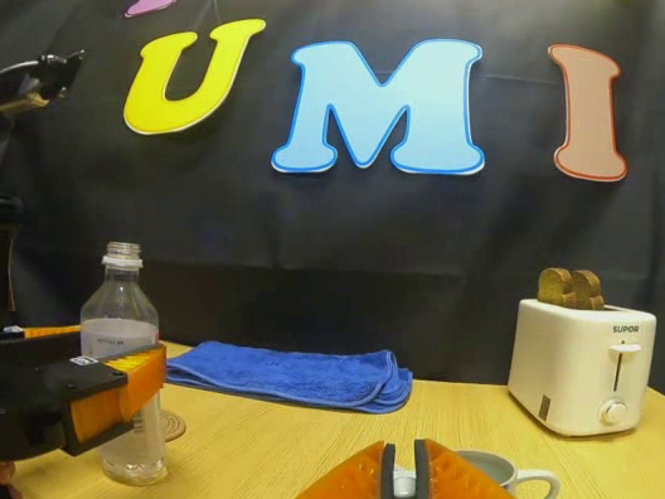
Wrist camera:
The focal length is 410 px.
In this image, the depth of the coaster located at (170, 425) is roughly 38.7 centimeters.
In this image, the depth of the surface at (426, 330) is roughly 63.0 centimeters.
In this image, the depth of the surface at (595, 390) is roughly 33.7 centimeters.
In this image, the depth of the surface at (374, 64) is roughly 67.9 centimeters.
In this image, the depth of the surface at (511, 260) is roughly 60.5 centimeters.
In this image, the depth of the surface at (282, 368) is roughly 57.9 centimeters.
